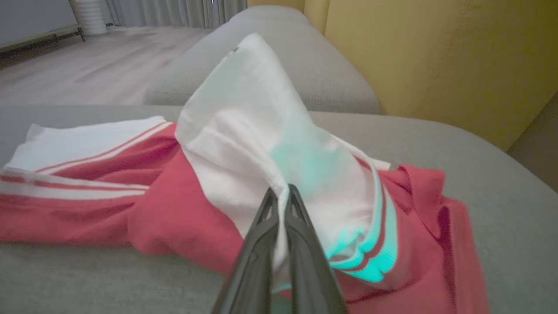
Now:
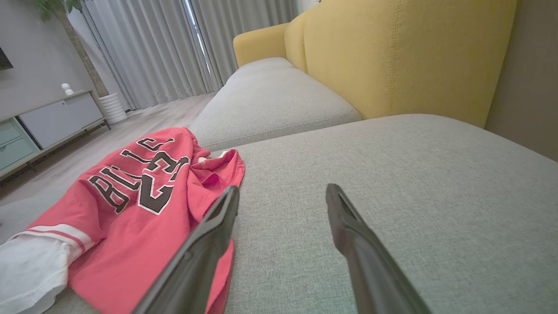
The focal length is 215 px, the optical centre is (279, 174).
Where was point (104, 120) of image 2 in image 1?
[79, 29]
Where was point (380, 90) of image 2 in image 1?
[415, 83]
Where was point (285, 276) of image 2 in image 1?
out of view
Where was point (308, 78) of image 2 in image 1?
[327, 43]
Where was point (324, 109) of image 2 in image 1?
[342, 86]
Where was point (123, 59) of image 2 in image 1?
out of view
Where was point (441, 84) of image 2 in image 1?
[485, 98]
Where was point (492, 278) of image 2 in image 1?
out of view
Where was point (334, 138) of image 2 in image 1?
[358, 134]
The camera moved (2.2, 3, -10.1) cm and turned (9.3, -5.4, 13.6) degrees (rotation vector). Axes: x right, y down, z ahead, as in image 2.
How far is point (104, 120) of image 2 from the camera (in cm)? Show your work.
Same point in image 1: (79, 29)
Lens distortion: too large to triangulate
Depth ≈ 253.2 cm
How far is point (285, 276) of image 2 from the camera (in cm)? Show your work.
Same point in image 1: out of view, so can't triangulate
Depth ≈ 17.1 cm
